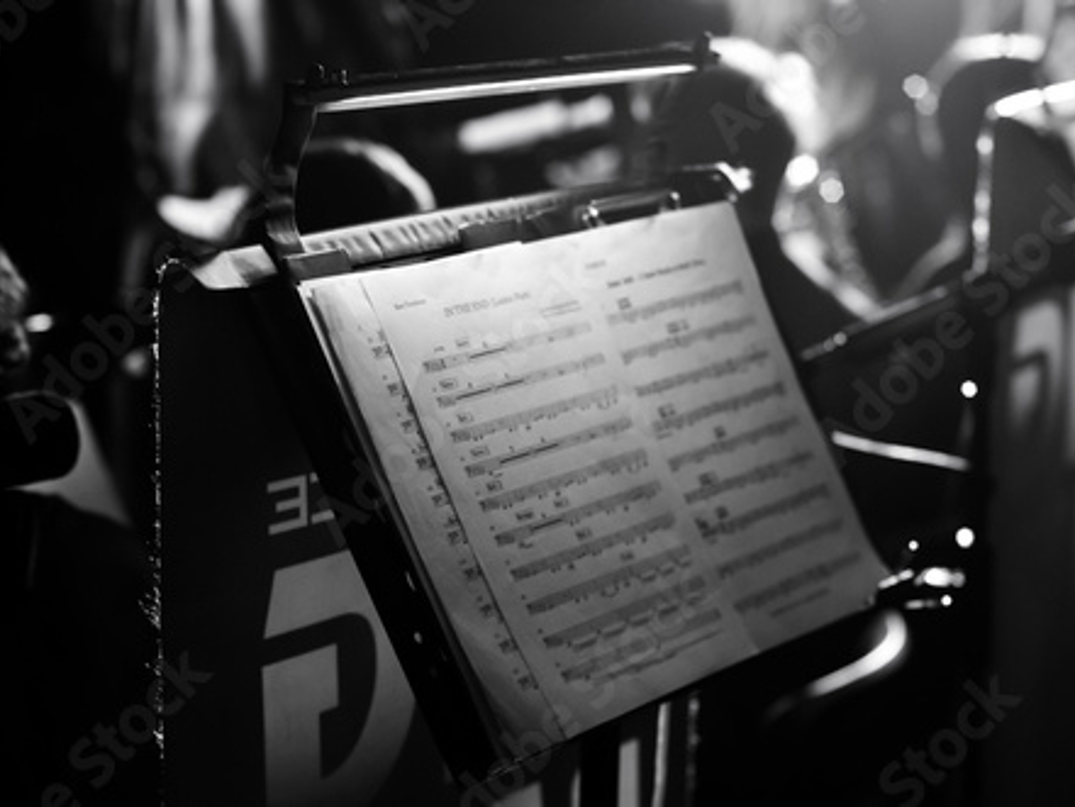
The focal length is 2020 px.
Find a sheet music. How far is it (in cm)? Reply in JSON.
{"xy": [625, 454], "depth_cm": 119.3}
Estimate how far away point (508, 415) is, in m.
1.156
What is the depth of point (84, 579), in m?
1.385
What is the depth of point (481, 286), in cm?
117.6
